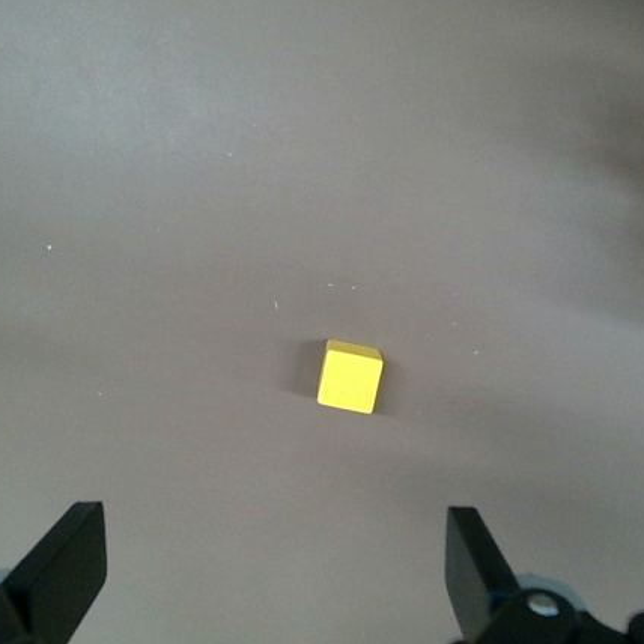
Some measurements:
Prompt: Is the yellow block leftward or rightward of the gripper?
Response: Right.

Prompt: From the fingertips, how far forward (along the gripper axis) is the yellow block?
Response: Approximately 0.342m.

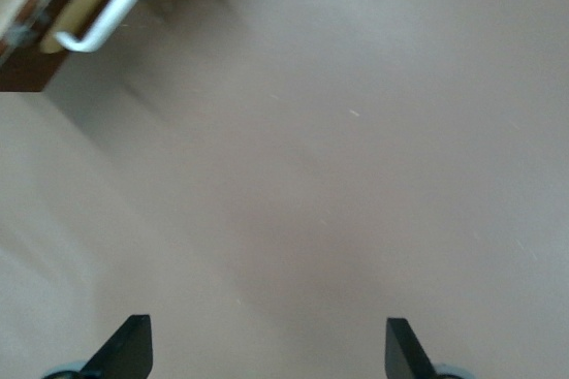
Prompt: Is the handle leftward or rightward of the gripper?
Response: Left.

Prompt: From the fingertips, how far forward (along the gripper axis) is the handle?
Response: Approximately 0.227m.

